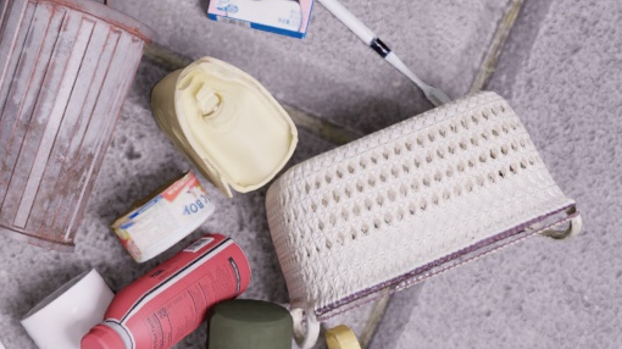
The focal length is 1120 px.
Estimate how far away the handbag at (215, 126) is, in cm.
94.2
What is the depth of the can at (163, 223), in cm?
96.2
